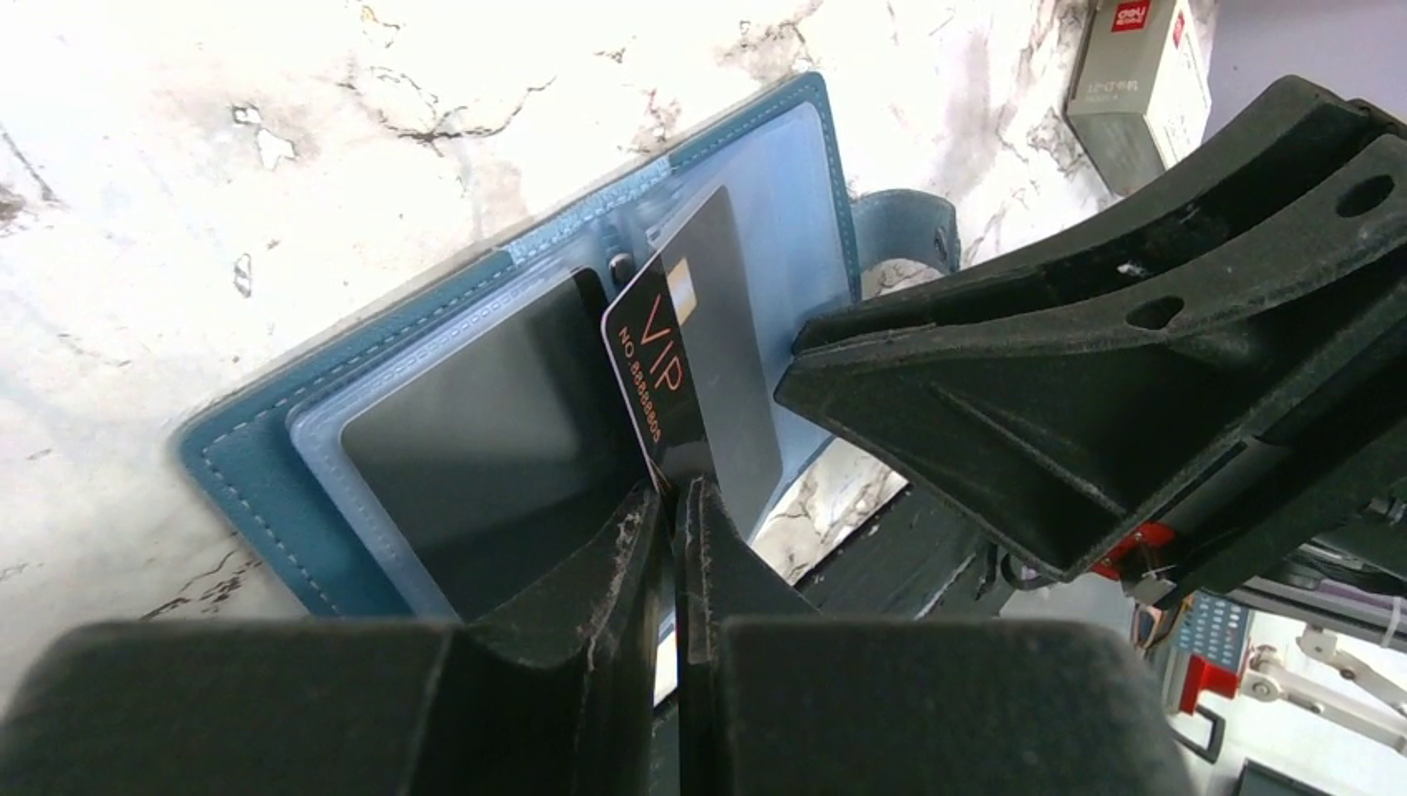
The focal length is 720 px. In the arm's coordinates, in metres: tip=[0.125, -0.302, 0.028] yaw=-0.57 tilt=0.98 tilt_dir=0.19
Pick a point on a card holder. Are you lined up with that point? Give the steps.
Card holder: pixel (256, 443)
Spot straight below the gripper: (613, 474)
Offset right in the image ≈ -0.069 m
Offset up in the image ≈ 0.025 m
Image right, in the arm's axes = (cos(yaw), sin(yaw)) = (cos(-0.57), sin(-0.57)) = (0.842, -0.540)
Image up, in the arm's axes = (-sin(yaw), cos(yaw)) = (0.540, 0.842)
Move = offset right × image right + offset up × image up = -0.069 × (0.842, -0.540) + 0.025 × (0.540, 0.842) = (-0.045, 0.058) m
Target = tip + move = (0.125, -0.302) + (-0.045, 0.058) = (0.080, -0.244) m
Length of the move = √((-0.045)² + 0.058²) = 0.073 m
Lined up (within 0.02 m)? 0.073 ≥ 0.02, so no
